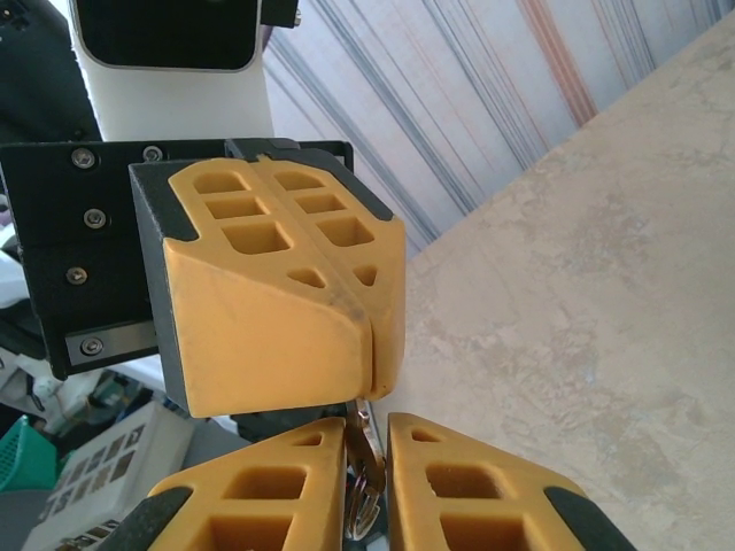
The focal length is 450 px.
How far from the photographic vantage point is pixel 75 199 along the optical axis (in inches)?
4.48

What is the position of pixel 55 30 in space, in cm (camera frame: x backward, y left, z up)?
(-16.7, 11.8, 9.2)

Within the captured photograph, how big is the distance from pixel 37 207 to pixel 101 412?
1.29 metres

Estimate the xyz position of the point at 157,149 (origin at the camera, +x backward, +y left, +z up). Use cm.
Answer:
(-12.1, 5.7, 3.4)

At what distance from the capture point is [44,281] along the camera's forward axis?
0.381ft

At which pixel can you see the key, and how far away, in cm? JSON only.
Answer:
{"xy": [362, 482], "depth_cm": 9.1}

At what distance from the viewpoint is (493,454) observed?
74mm

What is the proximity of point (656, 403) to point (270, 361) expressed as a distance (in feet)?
1.20

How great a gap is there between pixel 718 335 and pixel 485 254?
0.28 metres

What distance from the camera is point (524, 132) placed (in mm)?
694

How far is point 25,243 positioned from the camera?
0.11m

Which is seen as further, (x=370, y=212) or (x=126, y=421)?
(x=126, y=421)

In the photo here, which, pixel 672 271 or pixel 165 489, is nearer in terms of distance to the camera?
pixel 165 489

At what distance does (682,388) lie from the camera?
1.101 feet

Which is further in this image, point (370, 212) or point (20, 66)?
point (20, 66)

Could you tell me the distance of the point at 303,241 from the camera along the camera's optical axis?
0.276 feet

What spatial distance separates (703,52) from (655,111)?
0.359 feet

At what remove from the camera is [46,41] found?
0.16 metres
